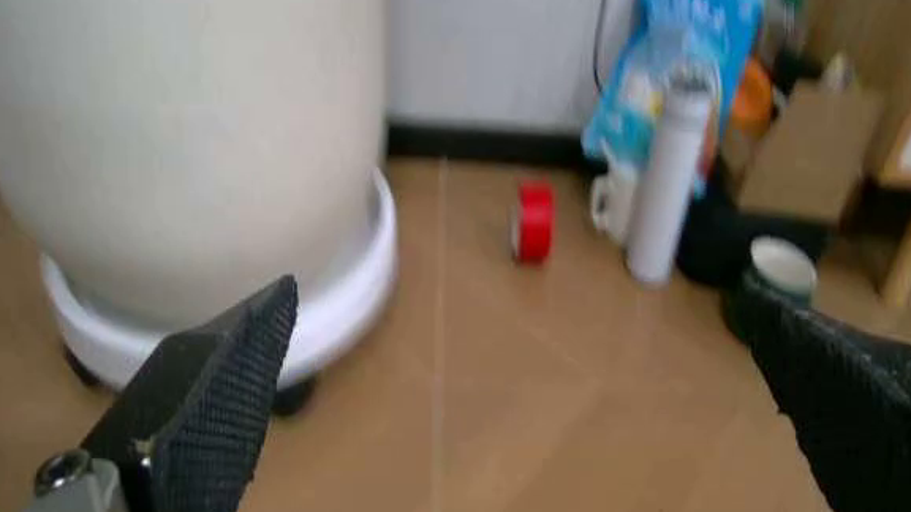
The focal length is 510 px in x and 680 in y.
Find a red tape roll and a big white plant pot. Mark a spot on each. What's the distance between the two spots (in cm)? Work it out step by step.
Red tape roll: at (533, 222), depth ≈ 73.8 cm
Big white plant pot: at (168, 92), depth ≈ 37.7 cm
Offset across the image ≈ 32.2 cm
Depth offset = 73.8 - 37.7 = 36.1 cm
Distance = √(offset across the image² + depth offset²) = √(32.2² + 36.1²) = 48.4 cm
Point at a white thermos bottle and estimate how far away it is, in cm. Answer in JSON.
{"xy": [657, 179], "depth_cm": 71.6}
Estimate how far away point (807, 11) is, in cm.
80.8
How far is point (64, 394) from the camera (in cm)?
57.0
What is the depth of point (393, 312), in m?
0.703
